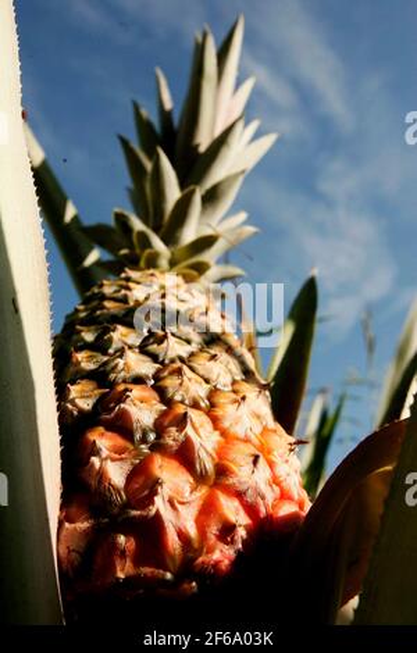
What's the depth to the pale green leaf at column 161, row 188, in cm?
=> 61.3 cm.
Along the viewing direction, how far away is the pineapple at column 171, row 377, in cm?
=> 46.3 cm.
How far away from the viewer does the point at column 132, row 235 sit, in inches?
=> 23.5 in.
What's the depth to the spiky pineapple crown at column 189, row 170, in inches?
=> 26.3 in.
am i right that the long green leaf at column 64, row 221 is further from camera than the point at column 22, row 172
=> Yes.
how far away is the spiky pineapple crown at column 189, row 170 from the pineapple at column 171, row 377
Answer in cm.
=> 23.7 cm.
